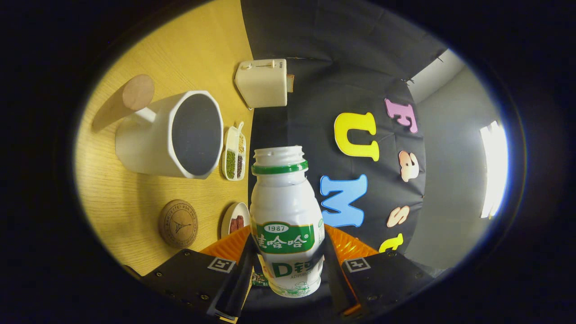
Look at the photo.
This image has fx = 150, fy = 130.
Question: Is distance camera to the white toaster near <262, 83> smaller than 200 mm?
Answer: no

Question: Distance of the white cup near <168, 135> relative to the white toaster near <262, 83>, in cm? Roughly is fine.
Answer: Looks like 39 cm.

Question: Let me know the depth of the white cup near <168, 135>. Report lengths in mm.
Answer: About 56 mm.

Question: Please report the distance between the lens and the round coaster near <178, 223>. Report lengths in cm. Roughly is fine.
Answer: Estimated at 16 cm.

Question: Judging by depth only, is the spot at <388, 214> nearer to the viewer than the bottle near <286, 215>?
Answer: no

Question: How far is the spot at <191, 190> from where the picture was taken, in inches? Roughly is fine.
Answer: 8 in or so.

